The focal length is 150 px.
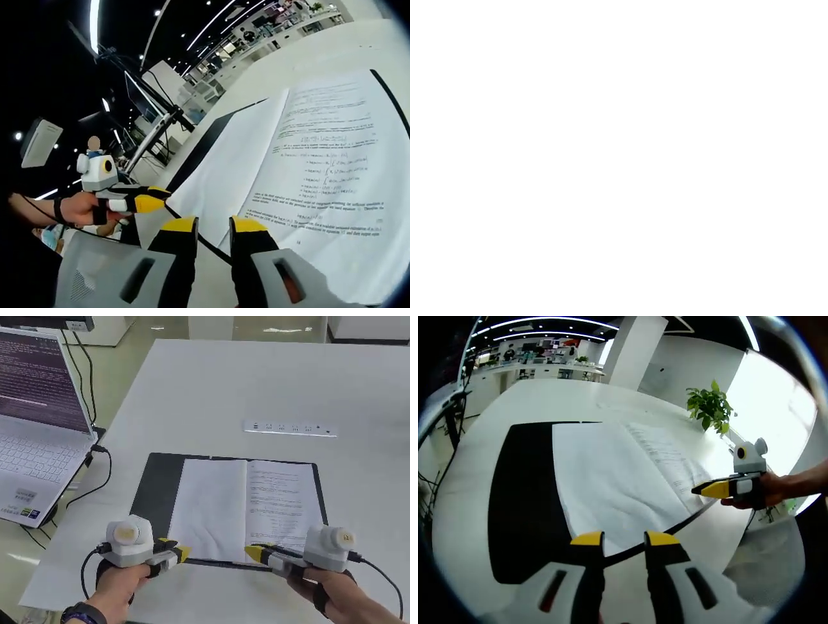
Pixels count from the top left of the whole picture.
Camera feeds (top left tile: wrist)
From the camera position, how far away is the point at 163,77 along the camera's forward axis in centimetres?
420.0

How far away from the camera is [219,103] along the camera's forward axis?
0.631 meters

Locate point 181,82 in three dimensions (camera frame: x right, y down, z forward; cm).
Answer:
(-80.6, -238.2, 439.8)

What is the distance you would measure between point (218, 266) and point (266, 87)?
42.8 cm

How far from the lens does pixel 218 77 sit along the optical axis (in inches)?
103.69

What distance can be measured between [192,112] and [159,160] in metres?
2.726

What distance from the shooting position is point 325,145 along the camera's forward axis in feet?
0.362

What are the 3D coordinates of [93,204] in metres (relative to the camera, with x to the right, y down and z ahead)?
(-0.210, 0.092, 0.201)

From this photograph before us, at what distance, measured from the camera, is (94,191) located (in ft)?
0.676

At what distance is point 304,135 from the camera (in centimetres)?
14.3

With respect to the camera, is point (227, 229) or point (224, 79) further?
point (224, 79)

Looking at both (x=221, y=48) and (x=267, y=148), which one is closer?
(x=267, y=148)

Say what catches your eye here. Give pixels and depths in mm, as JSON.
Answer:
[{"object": "printed page", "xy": [328, 165], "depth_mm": 96}]

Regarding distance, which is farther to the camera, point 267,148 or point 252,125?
point 252,125

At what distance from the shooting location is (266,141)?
0.195m

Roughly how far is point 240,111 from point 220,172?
21.0 cm

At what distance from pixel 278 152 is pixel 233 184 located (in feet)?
0.241

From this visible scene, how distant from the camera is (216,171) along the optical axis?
248 mm
